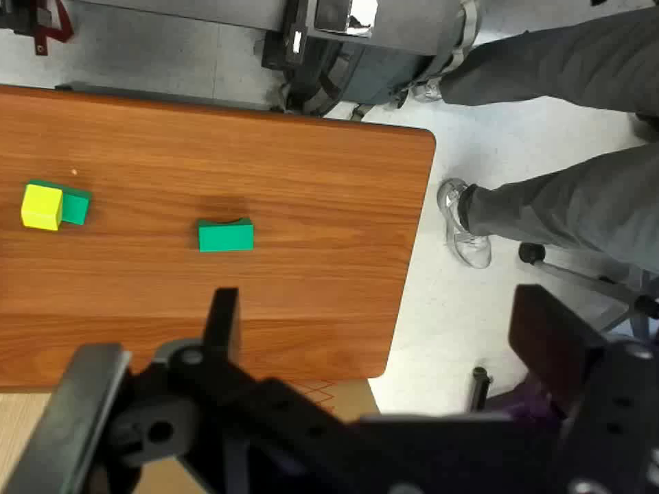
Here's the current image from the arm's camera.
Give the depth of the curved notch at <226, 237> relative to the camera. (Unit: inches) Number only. 21.0
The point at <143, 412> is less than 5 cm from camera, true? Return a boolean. False
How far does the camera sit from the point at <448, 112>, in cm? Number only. 133.8
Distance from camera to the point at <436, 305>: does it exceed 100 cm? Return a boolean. True
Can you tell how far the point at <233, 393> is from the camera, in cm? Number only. 9.4
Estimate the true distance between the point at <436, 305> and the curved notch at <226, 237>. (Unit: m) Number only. 1.121
